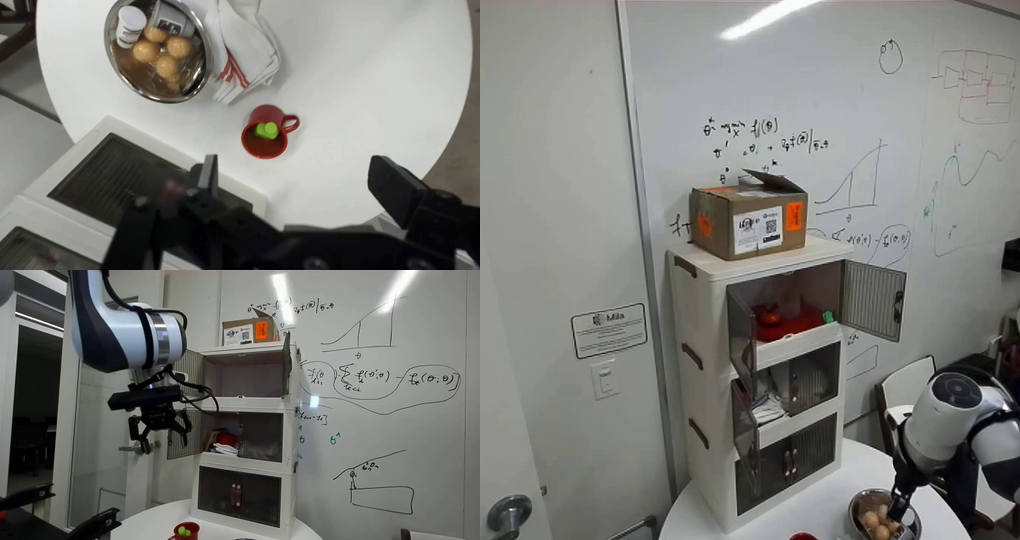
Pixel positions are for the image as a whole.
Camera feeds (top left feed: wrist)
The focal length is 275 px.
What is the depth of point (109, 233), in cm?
47.7
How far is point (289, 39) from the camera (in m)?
0.515
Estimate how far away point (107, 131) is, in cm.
65.3
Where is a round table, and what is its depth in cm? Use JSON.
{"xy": [360, 75], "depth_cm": 52.8}
